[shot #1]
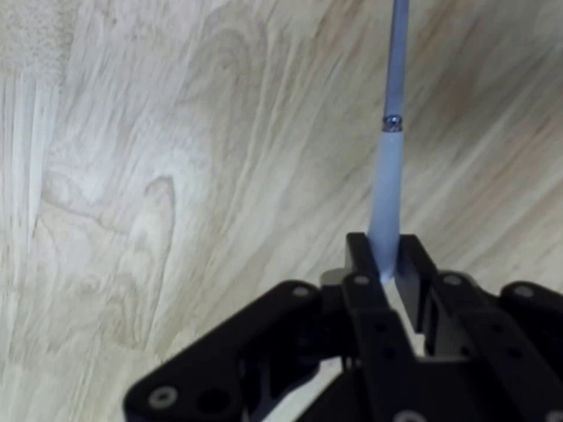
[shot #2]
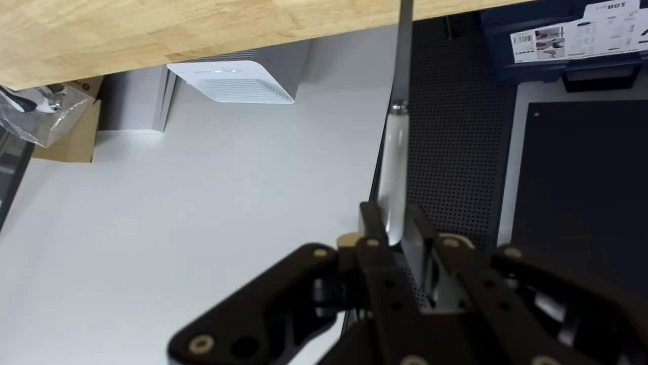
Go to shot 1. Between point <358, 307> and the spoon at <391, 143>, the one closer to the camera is point <358, 307>.
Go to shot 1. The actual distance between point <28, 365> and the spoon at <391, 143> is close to 0.320 metres.
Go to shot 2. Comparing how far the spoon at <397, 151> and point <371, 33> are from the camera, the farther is point <371, 33>.
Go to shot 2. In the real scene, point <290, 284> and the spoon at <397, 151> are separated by 0.078 metres, point to point.
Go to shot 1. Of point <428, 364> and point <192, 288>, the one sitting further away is point <192, 288>.
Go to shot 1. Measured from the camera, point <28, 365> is 0.330 metres away.
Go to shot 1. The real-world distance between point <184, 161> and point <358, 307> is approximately 0.151 metres.
